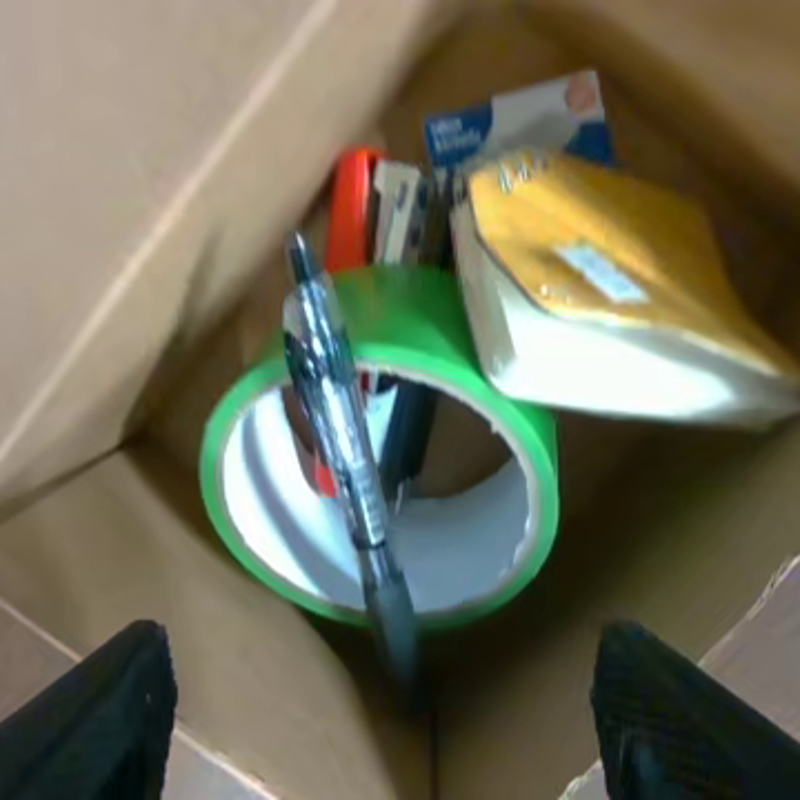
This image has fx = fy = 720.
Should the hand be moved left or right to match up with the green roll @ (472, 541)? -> Right.
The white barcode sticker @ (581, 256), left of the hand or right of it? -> Right.
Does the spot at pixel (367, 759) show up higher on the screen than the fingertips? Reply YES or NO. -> NO.
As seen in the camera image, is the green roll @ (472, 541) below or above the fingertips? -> Above.
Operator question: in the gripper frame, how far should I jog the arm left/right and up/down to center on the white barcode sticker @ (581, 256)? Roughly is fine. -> 4 cm to the right, 3 cm up.
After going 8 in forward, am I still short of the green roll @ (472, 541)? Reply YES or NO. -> NO.
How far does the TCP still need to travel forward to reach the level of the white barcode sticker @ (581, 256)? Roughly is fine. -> Approximately 9 cm.
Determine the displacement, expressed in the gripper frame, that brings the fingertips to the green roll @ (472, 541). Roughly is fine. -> 2 cm to the right, 5 cm down, 9 cm forward.
